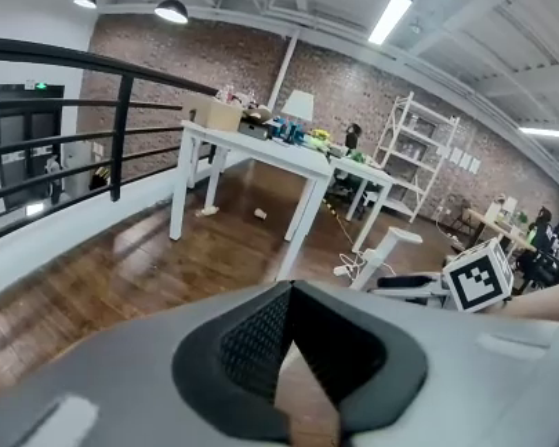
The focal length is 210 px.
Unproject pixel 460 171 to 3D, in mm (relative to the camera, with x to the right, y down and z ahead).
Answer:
(3666, -894, 3324)

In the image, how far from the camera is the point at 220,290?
1.134m

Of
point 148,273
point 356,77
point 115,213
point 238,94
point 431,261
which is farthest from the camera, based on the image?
point 356,77

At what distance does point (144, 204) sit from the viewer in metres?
1.454

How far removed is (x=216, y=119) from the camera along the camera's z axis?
0.929 meters

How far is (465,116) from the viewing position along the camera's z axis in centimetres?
287.0

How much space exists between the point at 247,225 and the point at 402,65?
12.653 feet

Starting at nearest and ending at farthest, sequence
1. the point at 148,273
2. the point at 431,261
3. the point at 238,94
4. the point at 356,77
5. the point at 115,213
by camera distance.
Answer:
the point at 148,273 → the point at 115,213 → the point at 238,94 → the point at 431,261 → the point at 356,77

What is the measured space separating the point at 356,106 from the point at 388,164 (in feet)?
4.085

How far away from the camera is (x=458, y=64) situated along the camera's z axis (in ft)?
7.331

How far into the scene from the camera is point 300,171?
974 millimetres

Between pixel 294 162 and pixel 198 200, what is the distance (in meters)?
1.211

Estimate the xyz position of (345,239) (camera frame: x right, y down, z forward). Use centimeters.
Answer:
(67.4, 17.4, 210.3)

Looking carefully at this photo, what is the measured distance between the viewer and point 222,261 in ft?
4.349

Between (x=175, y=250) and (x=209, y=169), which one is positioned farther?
(x=209, y=169)

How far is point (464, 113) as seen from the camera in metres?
2.855

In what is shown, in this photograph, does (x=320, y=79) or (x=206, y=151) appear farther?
(x=320, y=79)

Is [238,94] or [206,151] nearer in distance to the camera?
[238,94]

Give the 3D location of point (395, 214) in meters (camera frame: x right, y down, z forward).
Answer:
(2.119, -0.108, 3.544)

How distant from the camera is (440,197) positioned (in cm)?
362.1

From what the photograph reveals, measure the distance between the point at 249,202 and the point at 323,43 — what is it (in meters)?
3.179

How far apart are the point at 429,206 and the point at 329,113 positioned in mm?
2797

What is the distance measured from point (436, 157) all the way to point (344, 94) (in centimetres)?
217.0
